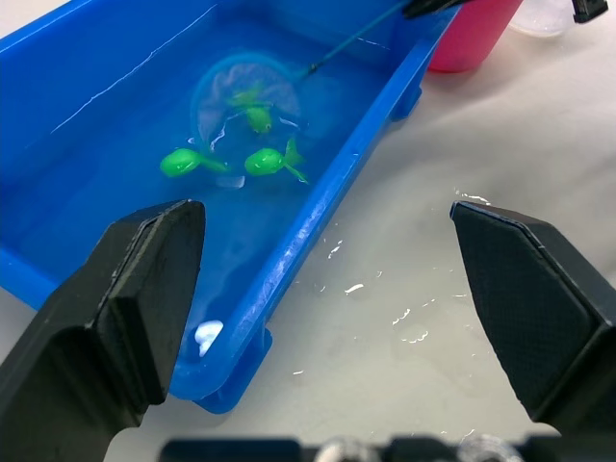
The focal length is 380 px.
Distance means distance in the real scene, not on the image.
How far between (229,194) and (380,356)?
5.04 inches

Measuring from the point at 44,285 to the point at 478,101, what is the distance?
33.5 cm

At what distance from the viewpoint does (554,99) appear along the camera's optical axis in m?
0.333

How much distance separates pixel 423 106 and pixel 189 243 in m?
0.277

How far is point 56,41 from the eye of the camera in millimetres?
207

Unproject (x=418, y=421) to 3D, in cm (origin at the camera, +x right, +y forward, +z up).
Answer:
(5.8, 19.3, -9.9)

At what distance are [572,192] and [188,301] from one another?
303 mm

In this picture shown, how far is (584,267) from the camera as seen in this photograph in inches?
2.48

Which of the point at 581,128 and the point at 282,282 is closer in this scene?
the point at 282,282

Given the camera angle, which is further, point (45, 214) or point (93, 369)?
point (45, 214)

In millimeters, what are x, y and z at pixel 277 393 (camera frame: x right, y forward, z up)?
(-15, 195, -85)

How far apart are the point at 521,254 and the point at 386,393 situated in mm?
154

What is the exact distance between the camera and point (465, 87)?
331 mm

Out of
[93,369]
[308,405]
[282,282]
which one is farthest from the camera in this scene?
[308,405]

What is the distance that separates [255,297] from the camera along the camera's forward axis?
139 mm

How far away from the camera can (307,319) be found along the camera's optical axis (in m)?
0.216

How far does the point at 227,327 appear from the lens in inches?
5.21

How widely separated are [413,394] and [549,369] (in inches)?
5.97

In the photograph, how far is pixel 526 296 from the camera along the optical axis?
68mm

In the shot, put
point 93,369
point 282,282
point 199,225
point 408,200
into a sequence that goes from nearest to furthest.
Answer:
point 93,369
point 199,225
point 282,282
point 408,200

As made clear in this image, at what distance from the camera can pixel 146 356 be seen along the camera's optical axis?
0.063 metres

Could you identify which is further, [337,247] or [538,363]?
[337,247]

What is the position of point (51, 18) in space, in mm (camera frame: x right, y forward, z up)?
(-137, 202, 114)
